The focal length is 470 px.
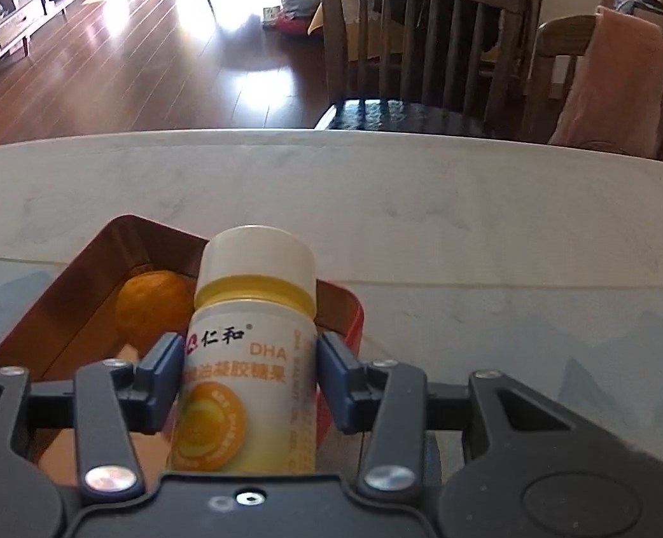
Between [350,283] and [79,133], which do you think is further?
[79,133]

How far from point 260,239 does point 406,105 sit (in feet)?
3.271

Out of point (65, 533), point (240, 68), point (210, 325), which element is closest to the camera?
point (65, 533)

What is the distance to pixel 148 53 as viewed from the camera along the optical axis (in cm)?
222.0

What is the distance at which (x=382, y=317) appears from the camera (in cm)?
31.9

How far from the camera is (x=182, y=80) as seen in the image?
2006 mm

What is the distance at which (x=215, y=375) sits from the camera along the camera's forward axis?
0.385 feet

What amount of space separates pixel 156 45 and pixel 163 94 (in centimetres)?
62.6

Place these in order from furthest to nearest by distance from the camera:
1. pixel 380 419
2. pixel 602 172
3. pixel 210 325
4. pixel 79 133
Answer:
pixel 79 133 → pixel 602 172 → pixel 210 325 → pixel 380 419

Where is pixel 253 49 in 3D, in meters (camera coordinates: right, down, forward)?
(-0.368, -1.102, 2.183)

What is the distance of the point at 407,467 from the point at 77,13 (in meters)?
3.839

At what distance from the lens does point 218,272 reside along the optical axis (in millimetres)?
142

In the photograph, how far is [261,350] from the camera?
12.3cm

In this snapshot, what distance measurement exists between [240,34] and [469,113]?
176.2cm

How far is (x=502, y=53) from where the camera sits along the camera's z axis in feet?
2.992

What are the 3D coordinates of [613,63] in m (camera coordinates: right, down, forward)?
(0.515, -0.341, 0.671)

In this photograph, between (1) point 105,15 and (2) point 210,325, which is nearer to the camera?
(2) point 210,325

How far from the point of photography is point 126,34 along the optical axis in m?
2.433

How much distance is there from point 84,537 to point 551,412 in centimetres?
7.9

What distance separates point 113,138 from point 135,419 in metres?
0.442

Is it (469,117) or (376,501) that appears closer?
(376,501)

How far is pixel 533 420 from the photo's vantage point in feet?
0.269

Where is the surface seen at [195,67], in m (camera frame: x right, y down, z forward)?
(-0.644, -0.980, 2.087)
